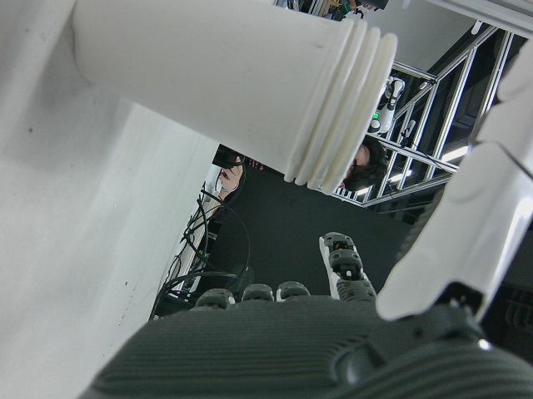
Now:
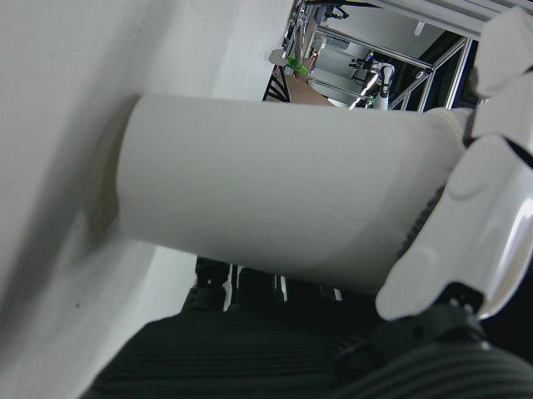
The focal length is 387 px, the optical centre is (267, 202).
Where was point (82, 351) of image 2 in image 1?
[38, 198]
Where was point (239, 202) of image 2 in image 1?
out of view
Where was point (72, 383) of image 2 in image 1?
[27, 231]
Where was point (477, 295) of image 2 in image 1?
on the gripper
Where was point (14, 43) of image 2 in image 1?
out of view
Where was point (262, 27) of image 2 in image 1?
out of view
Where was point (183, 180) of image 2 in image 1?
out of view
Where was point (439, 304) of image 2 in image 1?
on the gripper
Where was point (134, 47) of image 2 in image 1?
out of view
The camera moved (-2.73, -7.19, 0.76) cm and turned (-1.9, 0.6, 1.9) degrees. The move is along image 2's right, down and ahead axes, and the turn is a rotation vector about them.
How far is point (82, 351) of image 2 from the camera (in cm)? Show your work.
Match in image 1: (38, 198)
Lens distortion: small
Corrected for the turn = (38, 198) rotated by (1.9, -0.6, -1.9) degrees = (32, 193)
Disparity in y = 193 - 351 = -158 px
Pixels from centre = 193 - 202 = -9 px
Depth = (focal length * move down - pixels from centre * move ahead) / disparity = (387 * (-7.19) - (-9) * 0.76) / (-158) = (-2782.53 - (-6.84)) / (-158) = -2775.69 / (-158) = 17.6 cm
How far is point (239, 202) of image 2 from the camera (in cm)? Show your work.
Match in image 1: out of view, so can't triangulate
Depth ~ 11.5 cm
